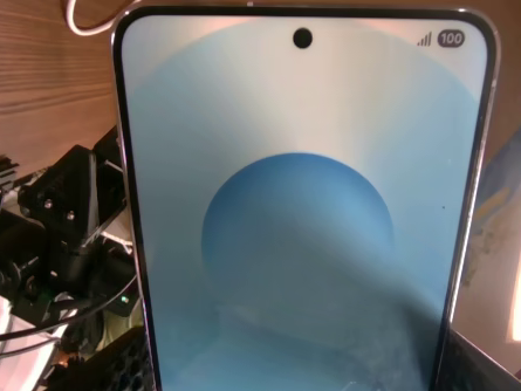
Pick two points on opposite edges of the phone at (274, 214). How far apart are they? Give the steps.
Real size ~ 7.2 cm
Opposite edges: (132, 214), (470, 214)
Size in the image = 470 - 132 = 338 px
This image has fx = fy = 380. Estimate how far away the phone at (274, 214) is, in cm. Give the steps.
Distance = focal length * real size / size in the image = 380 * 7.2 / 338 = 8.1 cm
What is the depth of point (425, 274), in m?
0.085
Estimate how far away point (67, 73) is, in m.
0.573
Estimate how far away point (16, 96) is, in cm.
49.9
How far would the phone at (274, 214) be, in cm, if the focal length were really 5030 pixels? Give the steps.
Distance = focal length * real size / size in the image = 5030 * 7.2 / 338 = 107.1 cm
